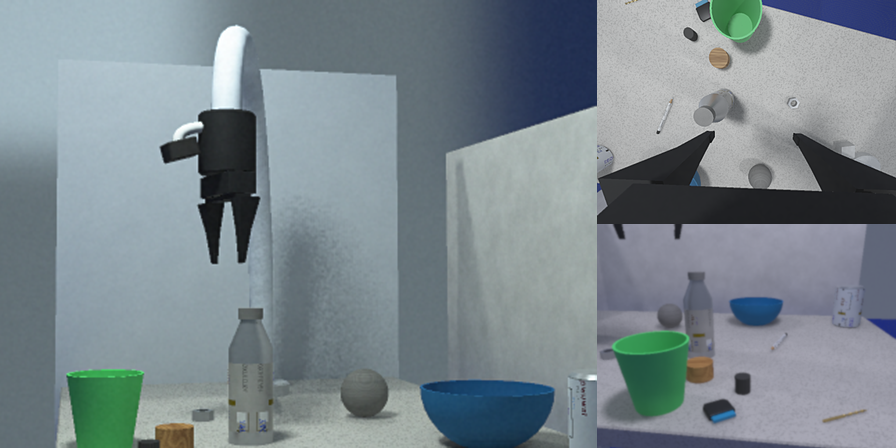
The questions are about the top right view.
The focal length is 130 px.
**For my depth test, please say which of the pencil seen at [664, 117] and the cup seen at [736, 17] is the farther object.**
The pencil.

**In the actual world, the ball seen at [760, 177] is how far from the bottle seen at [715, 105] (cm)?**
23.5cm.

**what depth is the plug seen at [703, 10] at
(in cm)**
28.6cm.

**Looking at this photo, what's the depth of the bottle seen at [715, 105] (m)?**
0.215m.

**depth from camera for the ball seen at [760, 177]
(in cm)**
33.9cm.

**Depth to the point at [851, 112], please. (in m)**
0.342m.

